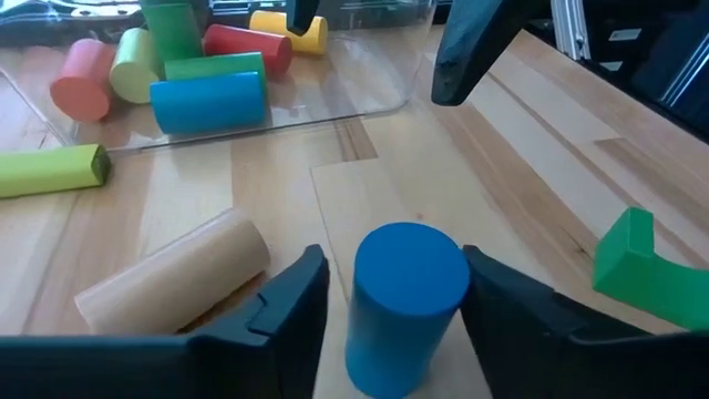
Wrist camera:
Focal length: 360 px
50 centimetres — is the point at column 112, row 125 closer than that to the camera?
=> Yep.
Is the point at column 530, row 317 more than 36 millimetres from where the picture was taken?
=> Yep.
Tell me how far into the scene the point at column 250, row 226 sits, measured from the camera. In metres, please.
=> 0.142 metres.
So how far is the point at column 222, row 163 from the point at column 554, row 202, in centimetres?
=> 19.1 centimetres.
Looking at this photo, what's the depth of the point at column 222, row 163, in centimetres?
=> 21.0 centimetres.
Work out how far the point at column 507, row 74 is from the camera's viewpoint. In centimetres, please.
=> 31.2 centimetres.
